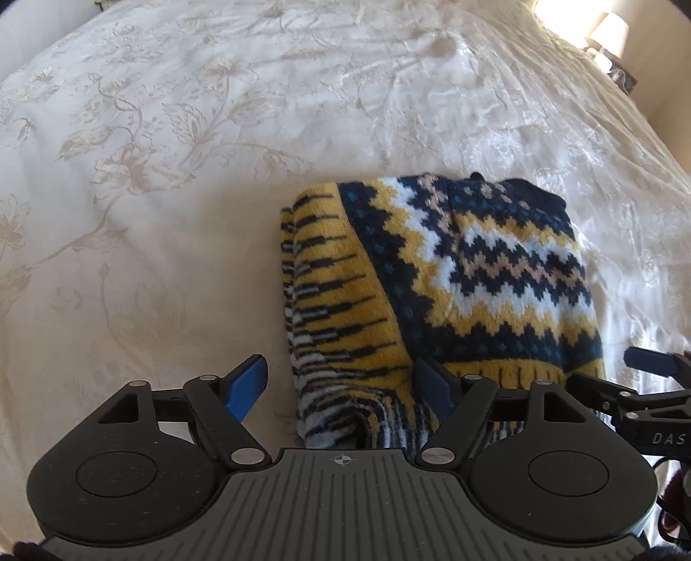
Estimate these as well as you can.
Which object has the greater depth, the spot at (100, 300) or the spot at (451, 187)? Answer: the spot at (451, 187)
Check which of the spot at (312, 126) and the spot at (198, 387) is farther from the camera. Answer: the spot at (312, 126)
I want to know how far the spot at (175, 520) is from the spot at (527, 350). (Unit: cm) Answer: 16.9 cm
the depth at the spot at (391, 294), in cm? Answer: 14.8 cm
